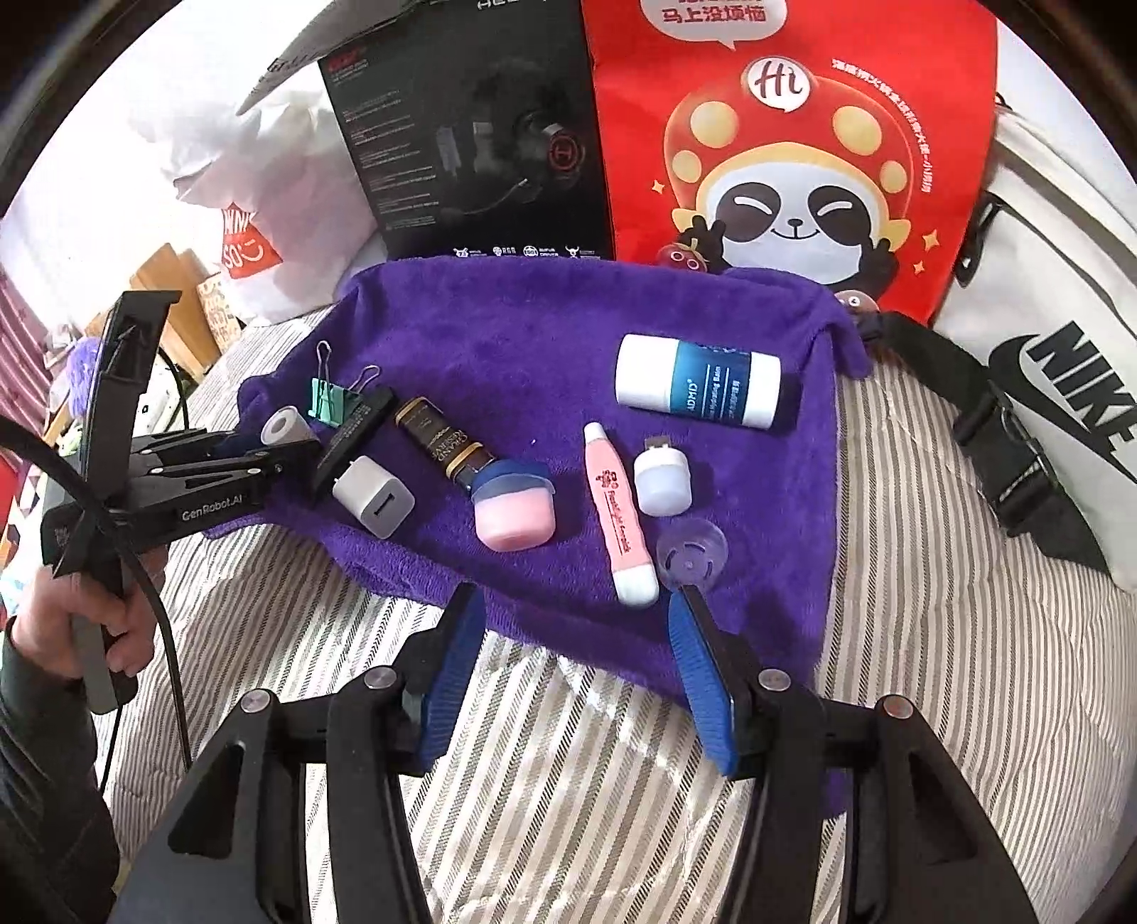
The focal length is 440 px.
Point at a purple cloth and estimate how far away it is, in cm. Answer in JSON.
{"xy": [511, 345], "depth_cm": 25.8}
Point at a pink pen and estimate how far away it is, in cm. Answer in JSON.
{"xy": [633, 572], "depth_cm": 16.0}
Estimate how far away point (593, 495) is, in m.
0.181
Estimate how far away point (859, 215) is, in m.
0.174
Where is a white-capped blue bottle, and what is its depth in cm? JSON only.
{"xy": [661, 373], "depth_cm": 18.7}
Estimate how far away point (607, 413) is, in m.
0.217
